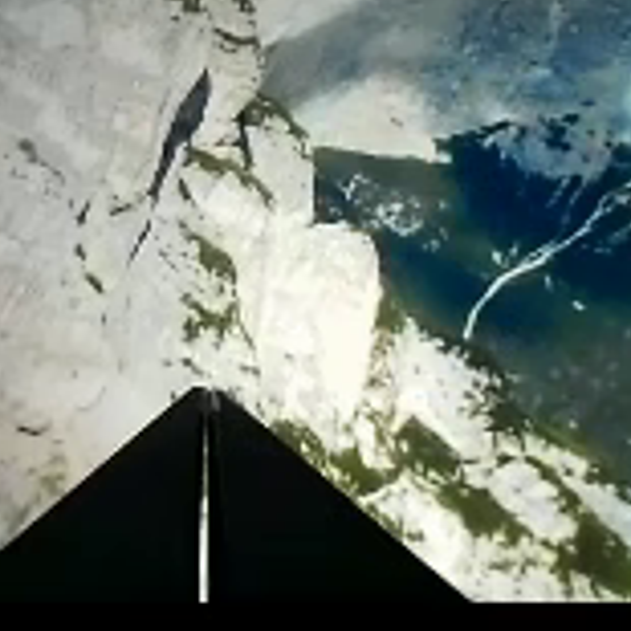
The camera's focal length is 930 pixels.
Query: At what distance from the camera does the spot at (x=490, y=30) appear? Report lengths in inches. Number only.
Result: 16.4
Query: At what distance from the camera does the spot at (x=250, y=107) appear? Report lengths in inches. Number only.
Result: 17.2
Query: At what distance from the camera does the spot at (x=425, y=299) appear? Report lengths in inches. Number only.
Result: 16.1
Query: At what distance from the camera does the spot at (x=230, y=120) appear? Report lengths in inches. Number only.
Result: 17.3
Query: At what distance from the camera does the spot at (x=26, y=111) appear? Report lengths in inches. Number only.
Result: 18.4
